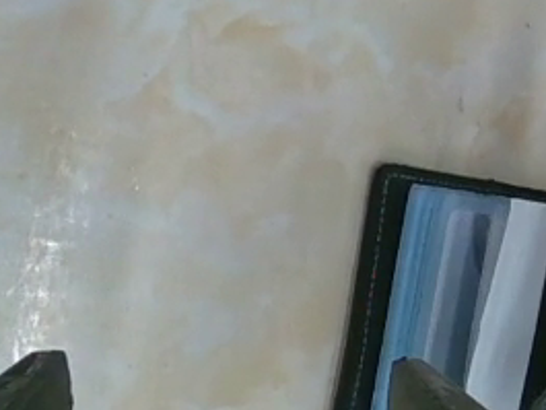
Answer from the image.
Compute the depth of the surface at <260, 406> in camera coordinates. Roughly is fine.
27 cm
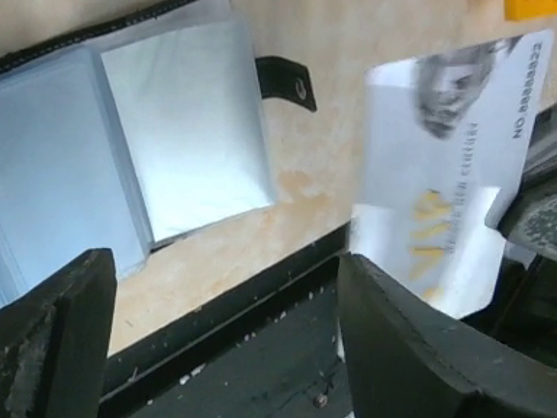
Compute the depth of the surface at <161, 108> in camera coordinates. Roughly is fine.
25 cm
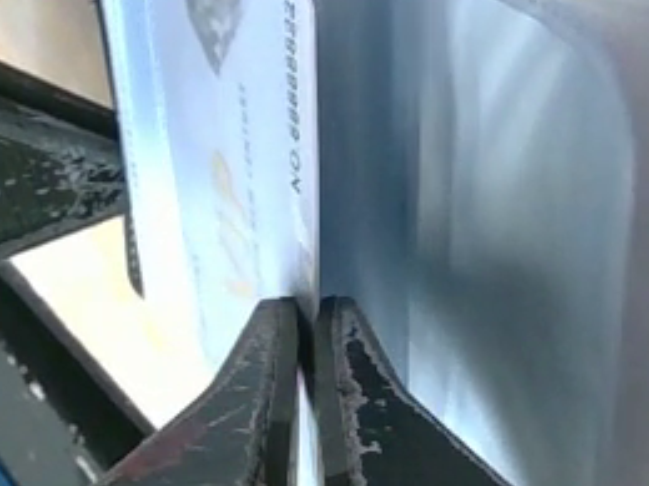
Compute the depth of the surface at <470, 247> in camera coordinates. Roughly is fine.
15 cm
